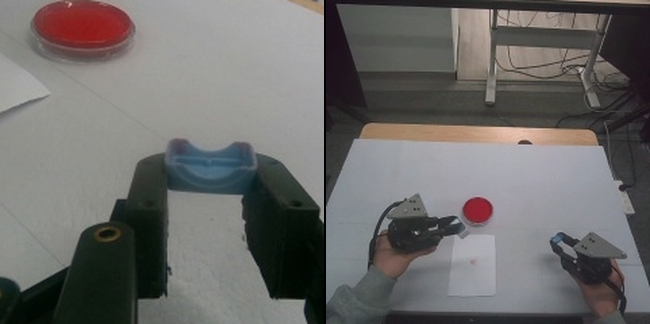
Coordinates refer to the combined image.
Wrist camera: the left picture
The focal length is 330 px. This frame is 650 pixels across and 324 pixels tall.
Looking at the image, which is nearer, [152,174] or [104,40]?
[152,174]

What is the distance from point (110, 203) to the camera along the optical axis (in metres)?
0.167

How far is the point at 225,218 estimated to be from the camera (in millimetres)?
168

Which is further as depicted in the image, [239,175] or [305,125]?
[305,125]

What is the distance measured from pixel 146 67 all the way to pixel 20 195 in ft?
0.453

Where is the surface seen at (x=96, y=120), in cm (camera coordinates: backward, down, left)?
(-20.7, -2.5, 4.0)

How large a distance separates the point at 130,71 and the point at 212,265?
159 millimetres

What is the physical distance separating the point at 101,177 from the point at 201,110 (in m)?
0.088

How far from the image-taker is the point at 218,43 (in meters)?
0.293

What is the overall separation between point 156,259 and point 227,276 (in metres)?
0.091

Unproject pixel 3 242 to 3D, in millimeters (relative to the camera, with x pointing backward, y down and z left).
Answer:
(-147, 35, 69)

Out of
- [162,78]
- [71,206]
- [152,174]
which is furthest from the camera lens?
[162,78]

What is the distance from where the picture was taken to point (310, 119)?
0.765 ft

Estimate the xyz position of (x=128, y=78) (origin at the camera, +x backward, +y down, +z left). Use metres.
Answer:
(-0.242, -0.061, 0.024)

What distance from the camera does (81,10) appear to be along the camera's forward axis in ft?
0.910

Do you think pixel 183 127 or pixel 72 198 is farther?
pixel 183 127

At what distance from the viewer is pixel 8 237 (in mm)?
149

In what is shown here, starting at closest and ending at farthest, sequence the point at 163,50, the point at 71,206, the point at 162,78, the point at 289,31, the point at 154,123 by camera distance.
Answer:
the point at 71,206
the point at 154,123
the point at 162,78
the point at 163,50
the point at 289,31

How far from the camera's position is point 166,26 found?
0.304 metres

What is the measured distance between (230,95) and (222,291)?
148mm

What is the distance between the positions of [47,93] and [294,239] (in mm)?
191

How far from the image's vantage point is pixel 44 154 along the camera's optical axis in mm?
184

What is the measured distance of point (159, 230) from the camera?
0.065 meters
